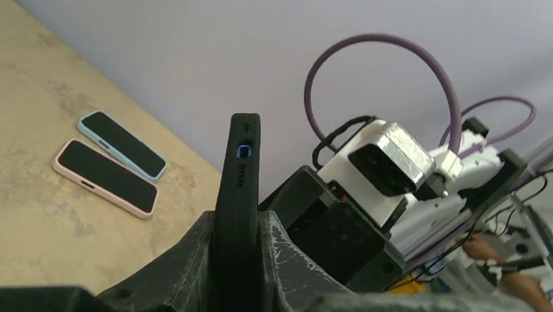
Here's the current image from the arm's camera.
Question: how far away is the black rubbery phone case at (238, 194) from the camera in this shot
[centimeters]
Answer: Measured from the camera, the black rubbery phone case at (238, 194) is 11.9 cm away.

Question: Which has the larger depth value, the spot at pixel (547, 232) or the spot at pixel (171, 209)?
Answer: Of the spot at pixel (547, 232) and the spot at pixel (171, 209), the camera is farther from the spot at pixel (547, 232).

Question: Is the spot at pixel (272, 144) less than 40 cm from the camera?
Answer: No.

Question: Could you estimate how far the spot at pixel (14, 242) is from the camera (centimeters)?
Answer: The photo places the spot at pixel (14, 242) at a depth of 38.7 cm.

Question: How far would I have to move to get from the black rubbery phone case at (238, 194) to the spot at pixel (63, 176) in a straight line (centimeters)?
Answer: The black rubbery phone case at (238, 194) and the spot at pixel (63, 176) are 46.5 cm apart.

